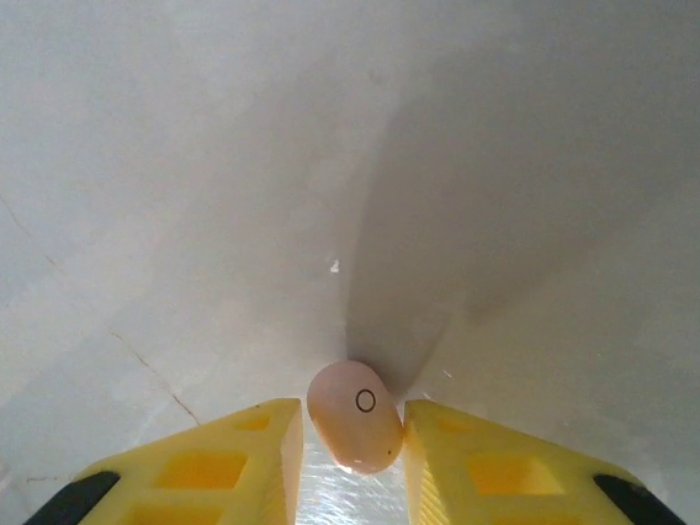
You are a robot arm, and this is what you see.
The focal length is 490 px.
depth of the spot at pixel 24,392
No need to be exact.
7 inches

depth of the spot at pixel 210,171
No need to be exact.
3 inches

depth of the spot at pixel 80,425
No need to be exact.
7 inches

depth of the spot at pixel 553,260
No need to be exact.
3 inches

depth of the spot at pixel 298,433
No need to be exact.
4 inches

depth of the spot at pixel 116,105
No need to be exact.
3 inches

